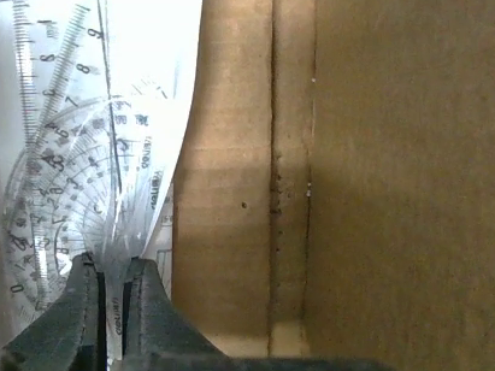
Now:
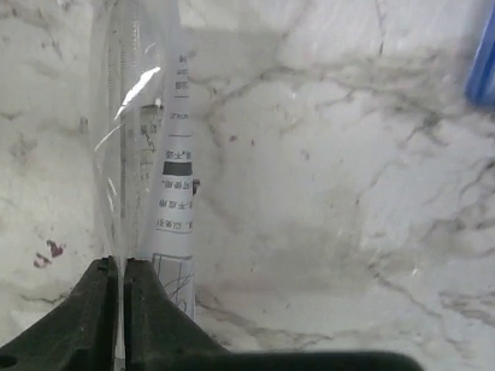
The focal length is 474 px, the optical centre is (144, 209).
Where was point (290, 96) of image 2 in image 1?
out of view
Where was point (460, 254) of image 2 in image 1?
out of view
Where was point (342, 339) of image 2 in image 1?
out of view
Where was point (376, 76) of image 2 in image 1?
out of view
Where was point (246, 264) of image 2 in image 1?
out of view
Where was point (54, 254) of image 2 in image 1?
out of view
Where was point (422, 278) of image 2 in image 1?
out of view
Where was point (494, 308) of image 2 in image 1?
out of view
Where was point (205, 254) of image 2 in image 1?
out of view
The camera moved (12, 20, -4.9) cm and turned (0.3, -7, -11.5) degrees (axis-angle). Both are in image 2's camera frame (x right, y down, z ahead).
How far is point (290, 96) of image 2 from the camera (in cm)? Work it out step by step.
In image 1: out of view, so can't triangulate
Estimated depth ~ 20.5 cm
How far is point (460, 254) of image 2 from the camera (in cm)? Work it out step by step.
In image 1: out of view, so can't triangulate
Estimated depth ~ 20.3 cm
